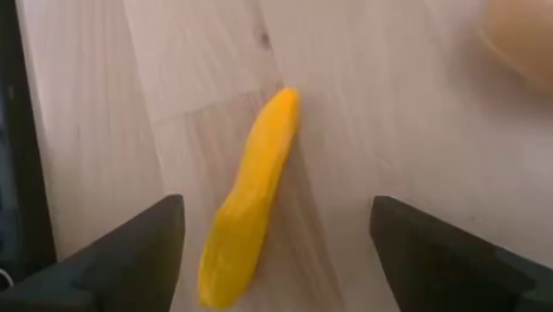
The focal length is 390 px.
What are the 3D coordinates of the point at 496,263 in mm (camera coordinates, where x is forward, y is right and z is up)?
(70, 38, -19)

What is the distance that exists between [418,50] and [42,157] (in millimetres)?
135

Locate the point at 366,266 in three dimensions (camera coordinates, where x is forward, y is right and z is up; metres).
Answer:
(0.111, 0.025, -0.031)

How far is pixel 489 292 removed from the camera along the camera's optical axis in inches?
2.65

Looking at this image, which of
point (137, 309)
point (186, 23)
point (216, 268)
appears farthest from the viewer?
point (186, 23)

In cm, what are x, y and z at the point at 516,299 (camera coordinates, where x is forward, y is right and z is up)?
(6.2, 3.7, -2.2)

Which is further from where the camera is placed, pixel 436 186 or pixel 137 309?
pixel 436 186

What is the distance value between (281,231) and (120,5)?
0.100 metres

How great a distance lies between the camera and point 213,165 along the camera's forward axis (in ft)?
0.406

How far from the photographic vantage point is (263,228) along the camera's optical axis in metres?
0.112

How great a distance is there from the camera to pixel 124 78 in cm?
13.3

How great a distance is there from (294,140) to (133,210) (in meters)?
0.060

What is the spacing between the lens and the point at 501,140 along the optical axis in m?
0.109

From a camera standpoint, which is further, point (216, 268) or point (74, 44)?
point (74, 44)

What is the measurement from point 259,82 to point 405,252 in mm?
66

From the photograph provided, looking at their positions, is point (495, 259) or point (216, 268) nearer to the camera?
point (495, 259)

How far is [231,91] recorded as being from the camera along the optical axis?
12.6 cm

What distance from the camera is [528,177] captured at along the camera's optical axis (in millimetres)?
107

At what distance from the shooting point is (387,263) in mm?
102

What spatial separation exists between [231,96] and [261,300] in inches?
2.54

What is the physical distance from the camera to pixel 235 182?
12.1 centimetres

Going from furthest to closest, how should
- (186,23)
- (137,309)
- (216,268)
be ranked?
(186,23), (216,268), (137,309)
